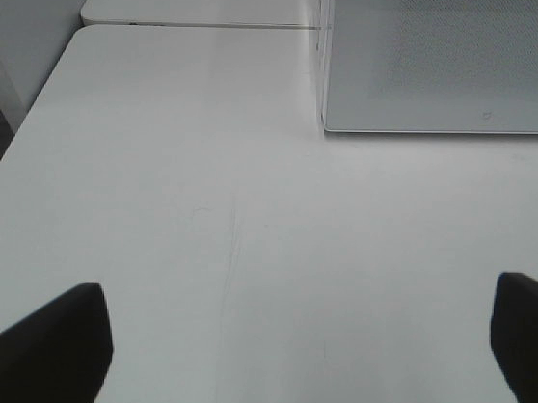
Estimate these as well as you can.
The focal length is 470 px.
<question>Under 62 cm from my fingertips to the microwave @ (463, 64)?</question>
<answer>Yes</answer>
